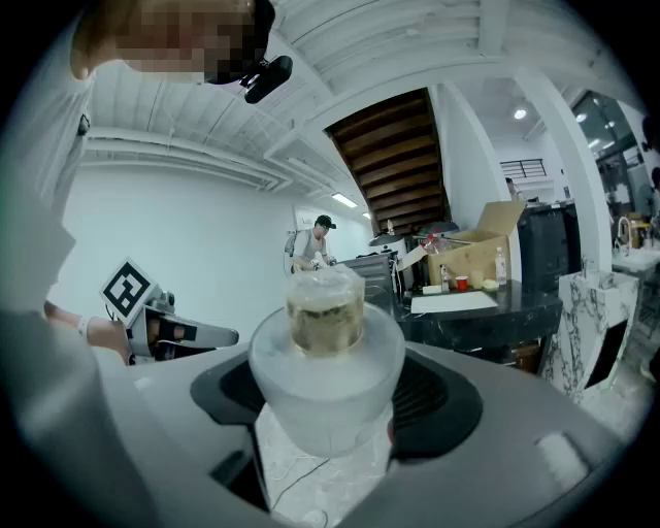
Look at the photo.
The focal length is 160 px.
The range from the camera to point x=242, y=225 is 208 cm.
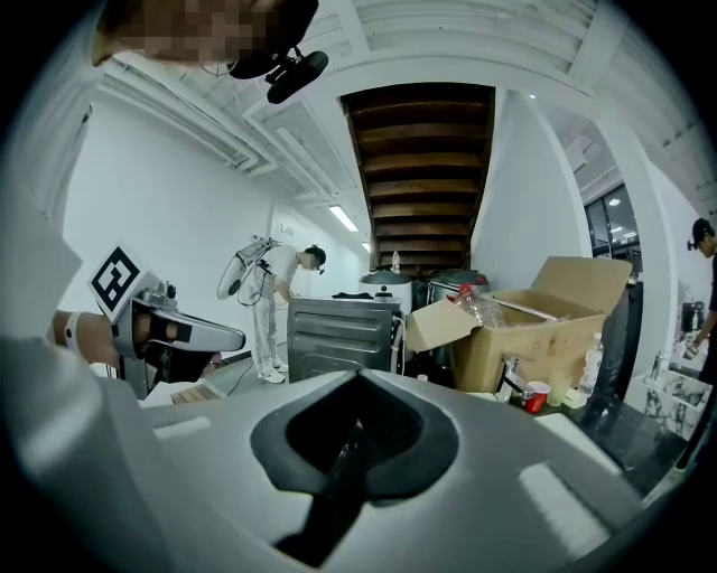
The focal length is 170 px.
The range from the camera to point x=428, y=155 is 136 cm.
